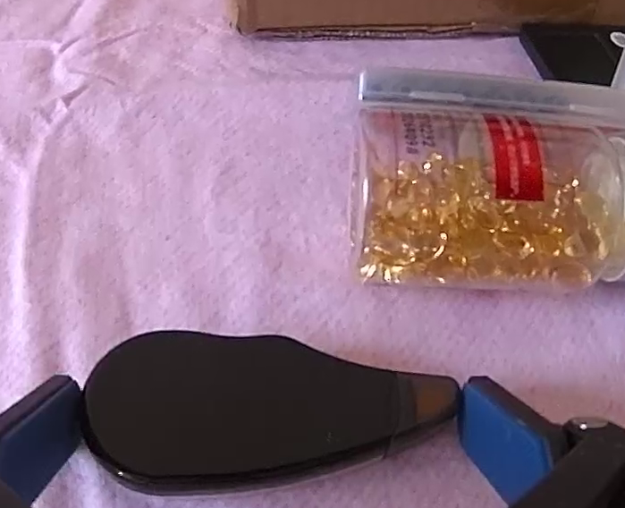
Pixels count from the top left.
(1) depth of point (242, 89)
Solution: About 0.225 metres
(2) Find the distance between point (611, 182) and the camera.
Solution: About 0.159 metres
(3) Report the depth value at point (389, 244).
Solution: About 0.161 metres
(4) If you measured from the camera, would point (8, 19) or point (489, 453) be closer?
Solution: Point (489, 453)
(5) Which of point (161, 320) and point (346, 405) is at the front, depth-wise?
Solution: Point (346, 405)
